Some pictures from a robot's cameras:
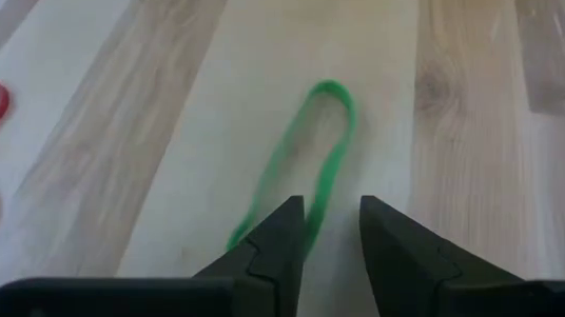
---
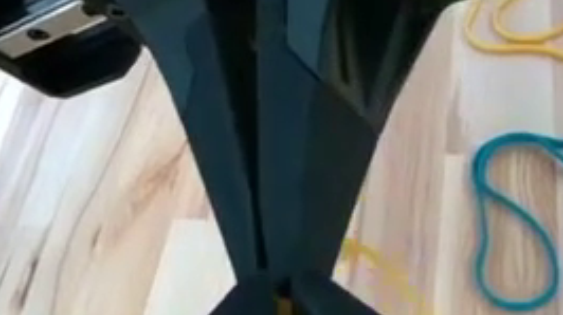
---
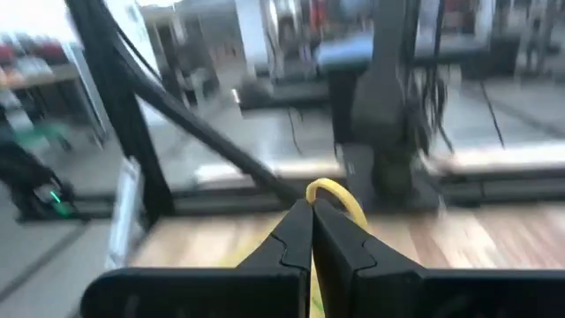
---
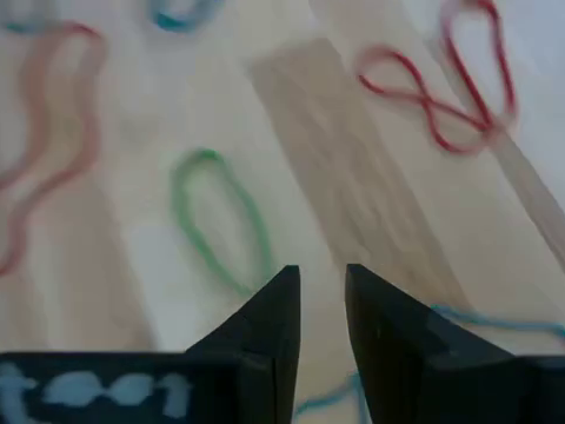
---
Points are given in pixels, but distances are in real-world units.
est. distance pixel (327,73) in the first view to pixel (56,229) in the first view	11.1 cm
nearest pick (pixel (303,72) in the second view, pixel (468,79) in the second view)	pixel (303,72) in the second view
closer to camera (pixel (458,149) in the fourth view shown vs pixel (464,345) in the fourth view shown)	pixel (464,345) in the fourth view shown
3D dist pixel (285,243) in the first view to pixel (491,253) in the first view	7.3 cm
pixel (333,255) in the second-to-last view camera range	7.4 cm
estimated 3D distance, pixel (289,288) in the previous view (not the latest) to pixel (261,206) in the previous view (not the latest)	40.5 cm
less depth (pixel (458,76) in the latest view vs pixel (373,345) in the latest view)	pixel (373,345) in the latest view
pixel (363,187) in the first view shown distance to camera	11.6 cm
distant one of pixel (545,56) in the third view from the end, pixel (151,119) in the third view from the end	pixel (151,119) in the third view from the end
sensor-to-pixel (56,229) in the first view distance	11.7 cm
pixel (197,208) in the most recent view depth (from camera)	18.4 cm
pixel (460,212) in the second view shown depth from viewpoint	28.4 cm
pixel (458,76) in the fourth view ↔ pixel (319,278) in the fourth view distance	12.3 cm
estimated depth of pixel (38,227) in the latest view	18.8 cm
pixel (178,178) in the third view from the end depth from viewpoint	35.7 cm
